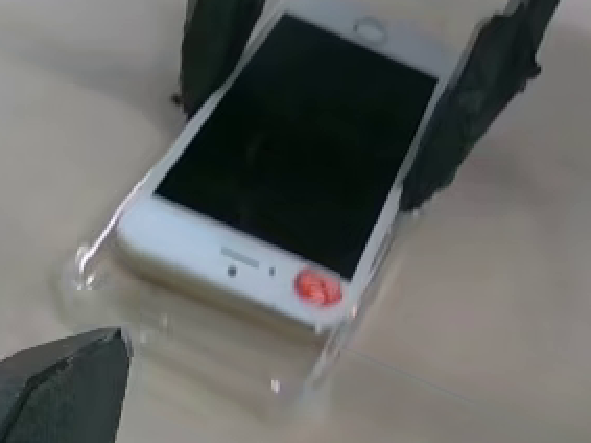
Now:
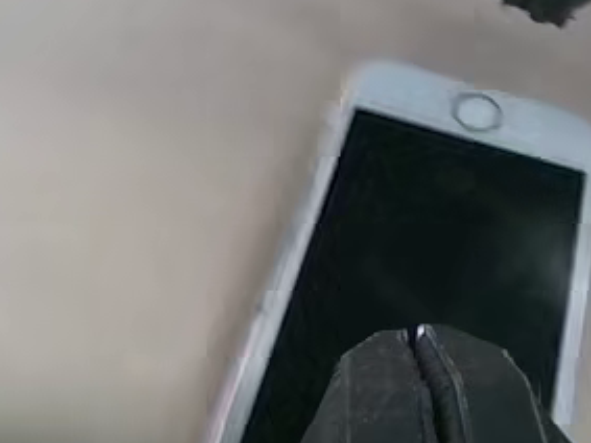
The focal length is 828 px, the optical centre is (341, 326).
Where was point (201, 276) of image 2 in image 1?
[118, 138]
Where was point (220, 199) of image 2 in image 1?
[145, 97]
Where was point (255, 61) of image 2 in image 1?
hidden
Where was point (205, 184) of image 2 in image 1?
[137, 87]
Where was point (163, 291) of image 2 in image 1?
[87, 142]
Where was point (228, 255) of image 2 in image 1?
[142, 129]
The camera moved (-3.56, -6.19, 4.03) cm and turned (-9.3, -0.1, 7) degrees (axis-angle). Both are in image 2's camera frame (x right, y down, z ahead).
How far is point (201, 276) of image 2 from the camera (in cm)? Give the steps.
Same point in image 1: (118, 138)
Lens distortion: small
Without the rotation = (118, 138) rotated by (9.3, 0.1, -7) degrees = (78, 21)
Shift in y = 21 - 276 = -255 px
Pixels from centre = 21 - 326 = -305 px
Depth = (focal length * move down - pixels from centre * move ahead) / shift = (828 * (-6.19) - (-305) * 4.03) / (-255) = (-5125.32 - (-1229.15)) / (-255) = -3896.17 / (-255) = 15.3 cm
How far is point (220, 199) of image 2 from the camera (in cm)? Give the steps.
Same point in image 1: (145, 97)
Lens distortion: small
Without the rotation = (145, 97) rotated by (9.3, 0.1, -7) degrees = (99, -28)
Shift in y = -28 - 199 = -227 px
Pixels from centre = -28 - 326 = -354 px
Depth = (focal length * move down - pixels from centre * move ahead) / shift = (828 * (-6.19) - (-354) * 4.03) / (-227) = (-5125.32 - (-1426.62)) / (-227) = -3698.7 / (-227) = 16.3 cm
